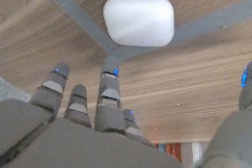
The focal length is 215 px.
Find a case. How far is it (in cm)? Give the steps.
Pixel: (138, 19)
Opposite edges: (104, 21), (174, 21)
Size in pixels = 174 - 104 = 70 px
True size: about 5.8 cm
Depth = focal length * true size / size in pixels = 215 * 5.8 / 70 = 17.8 cm
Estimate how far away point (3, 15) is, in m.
0.23
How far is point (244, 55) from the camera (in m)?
0.21
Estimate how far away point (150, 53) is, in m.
0.23
